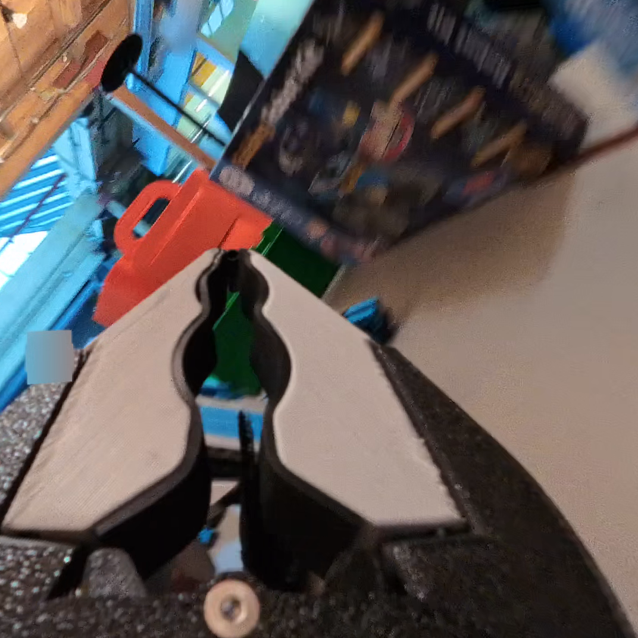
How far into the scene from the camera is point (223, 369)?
615mm

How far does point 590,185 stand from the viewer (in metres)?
0.35

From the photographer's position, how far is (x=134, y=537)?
0.06 metres

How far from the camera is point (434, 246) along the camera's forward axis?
1.606ft

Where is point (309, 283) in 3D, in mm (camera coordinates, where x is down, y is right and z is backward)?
(-50, -20, -682)

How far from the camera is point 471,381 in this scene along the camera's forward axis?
0.32 meters

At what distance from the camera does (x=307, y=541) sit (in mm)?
73

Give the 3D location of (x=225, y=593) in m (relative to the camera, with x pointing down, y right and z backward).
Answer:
(0.031, -0.011, -0.054)

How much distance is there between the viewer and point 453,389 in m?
0.33

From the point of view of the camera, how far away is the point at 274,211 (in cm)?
60.1

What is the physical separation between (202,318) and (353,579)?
0.06 metres

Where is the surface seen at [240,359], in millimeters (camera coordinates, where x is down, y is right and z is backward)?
(54, -109, -625)

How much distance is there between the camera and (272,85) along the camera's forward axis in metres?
0.42
